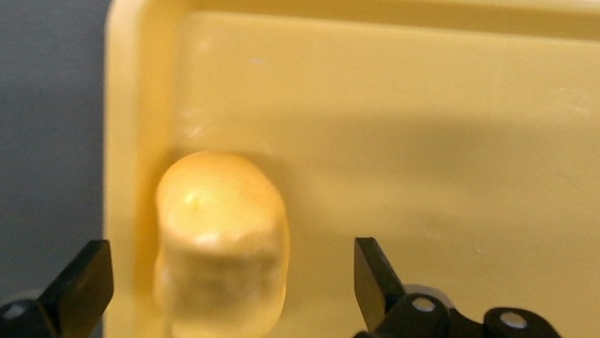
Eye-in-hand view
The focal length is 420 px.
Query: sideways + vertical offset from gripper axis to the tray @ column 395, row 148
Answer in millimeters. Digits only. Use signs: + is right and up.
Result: [+81, +37]
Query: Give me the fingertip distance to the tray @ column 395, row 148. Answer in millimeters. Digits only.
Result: 104
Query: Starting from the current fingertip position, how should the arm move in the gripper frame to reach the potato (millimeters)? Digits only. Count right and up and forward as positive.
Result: [-6, +5, +5]
